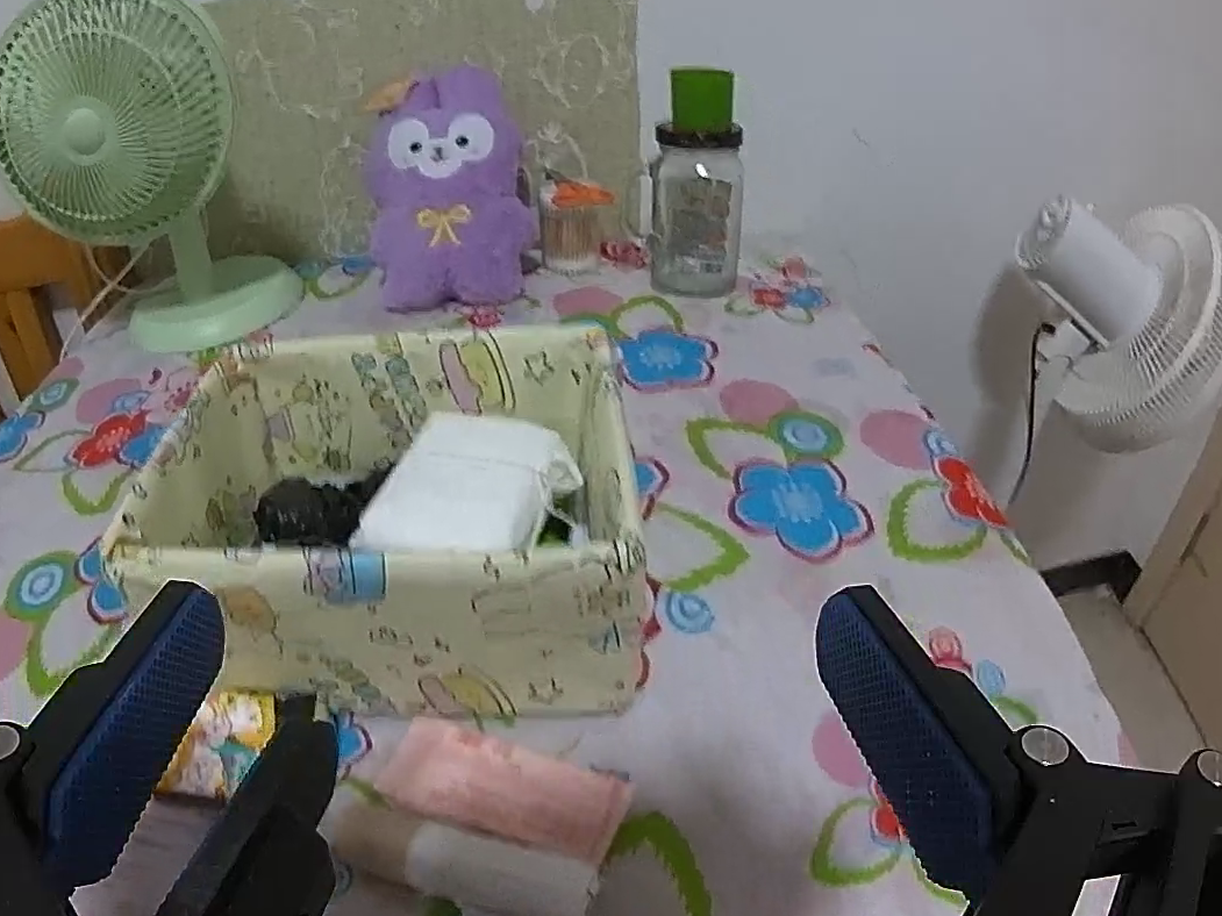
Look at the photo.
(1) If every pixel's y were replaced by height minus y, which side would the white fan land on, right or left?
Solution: right
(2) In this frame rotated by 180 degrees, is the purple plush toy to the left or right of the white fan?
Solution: right
